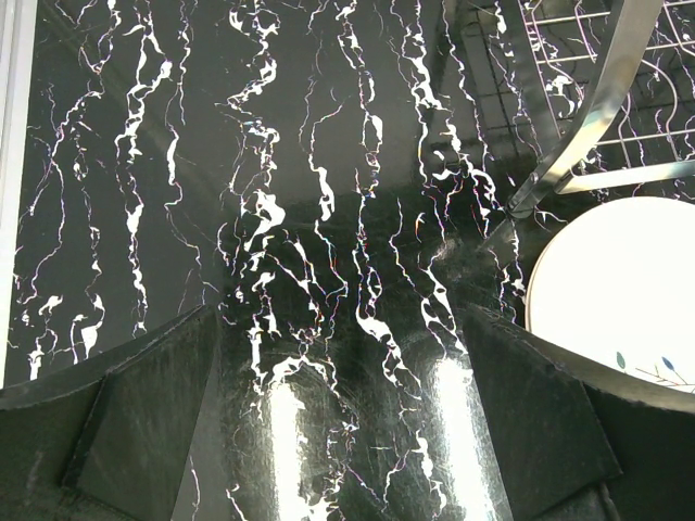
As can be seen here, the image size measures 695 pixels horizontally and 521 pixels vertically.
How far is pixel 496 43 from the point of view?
41.8cm

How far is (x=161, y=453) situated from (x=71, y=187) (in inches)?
15.14

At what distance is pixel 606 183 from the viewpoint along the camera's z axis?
318 millimetres

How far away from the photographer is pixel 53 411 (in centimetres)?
6.6

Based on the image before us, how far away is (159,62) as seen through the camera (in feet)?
1.41

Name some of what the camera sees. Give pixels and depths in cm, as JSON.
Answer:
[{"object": "rack leg", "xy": [586, 119], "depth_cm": 24.1}]

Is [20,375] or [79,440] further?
[20,375]

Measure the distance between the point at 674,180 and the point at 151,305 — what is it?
475 mm

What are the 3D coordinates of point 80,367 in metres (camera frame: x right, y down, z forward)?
(-0.059, 0.023, 0.092)

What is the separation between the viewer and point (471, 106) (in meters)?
0.40

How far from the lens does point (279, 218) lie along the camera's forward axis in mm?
381

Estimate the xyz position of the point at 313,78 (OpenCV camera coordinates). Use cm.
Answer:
(-3.5, -18.4, 41.7)

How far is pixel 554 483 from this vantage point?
0.09 metres

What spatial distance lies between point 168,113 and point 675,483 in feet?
1.50

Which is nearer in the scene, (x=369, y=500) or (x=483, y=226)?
(x=369, y=500)

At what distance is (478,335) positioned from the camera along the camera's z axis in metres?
0.14

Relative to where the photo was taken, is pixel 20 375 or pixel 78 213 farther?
pixel 78 213

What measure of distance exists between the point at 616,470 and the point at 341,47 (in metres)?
0.44
